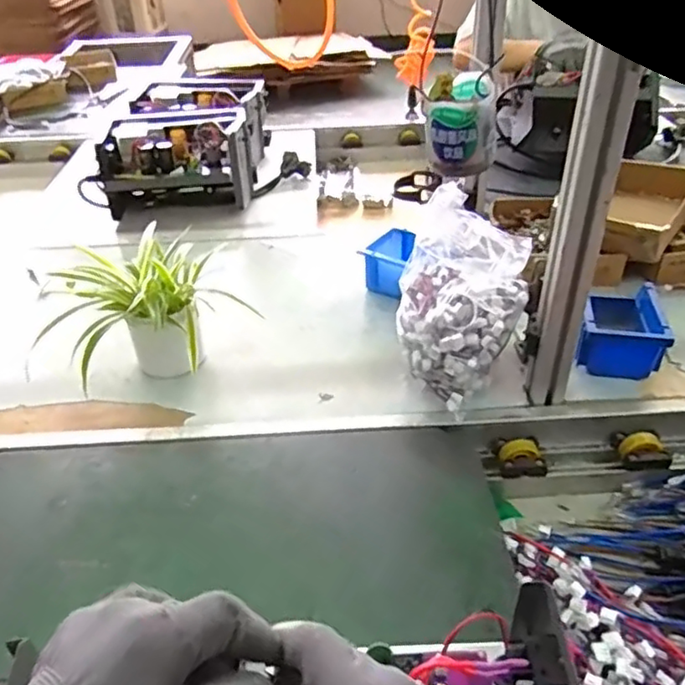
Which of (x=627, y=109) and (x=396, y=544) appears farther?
(x=396, y=544)

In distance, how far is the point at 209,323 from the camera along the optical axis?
90.9 centimetres

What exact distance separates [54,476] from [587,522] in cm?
60.3

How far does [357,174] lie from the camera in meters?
1.58

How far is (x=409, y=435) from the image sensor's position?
0.74 metres

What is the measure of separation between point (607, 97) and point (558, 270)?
18.0 centimetres

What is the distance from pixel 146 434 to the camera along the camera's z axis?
76.4 centimetres

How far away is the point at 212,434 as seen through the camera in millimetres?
765

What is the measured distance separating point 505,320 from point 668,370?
0.24 m

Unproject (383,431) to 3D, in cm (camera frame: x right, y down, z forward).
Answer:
(4.8, 10.6, 75.3)

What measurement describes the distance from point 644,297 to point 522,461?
298 mm

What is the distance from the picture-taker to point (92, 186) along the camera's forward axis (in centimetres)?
125.7

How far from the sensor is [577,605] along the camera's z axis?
60.5 cm

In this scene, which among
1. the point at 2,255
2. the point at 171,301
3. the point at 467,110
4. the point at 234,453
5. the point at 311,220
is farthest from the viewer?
the point at 311,220

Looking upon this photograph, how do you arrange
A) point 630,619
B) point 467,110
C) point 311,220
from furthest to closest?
point 311,220 → point 630,619 → point 467,110

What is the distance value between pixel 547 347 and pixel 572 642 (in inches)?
12.20

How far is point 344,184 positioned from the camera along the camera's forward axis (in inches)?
60.49

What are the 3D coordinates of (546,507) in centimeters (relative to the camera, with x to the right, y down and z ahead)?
(24.2, 19.6, 75.0)

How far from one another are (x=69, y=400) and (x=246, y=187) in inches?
24.90

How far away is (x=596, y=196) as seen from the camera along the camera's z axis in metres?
0.62

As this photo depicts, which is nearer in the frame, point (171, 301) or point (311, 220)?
point (171, 301)

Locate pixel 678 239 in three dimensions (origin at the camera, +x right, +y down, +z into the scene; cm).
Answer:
(54.9, -16.9, 103.2)
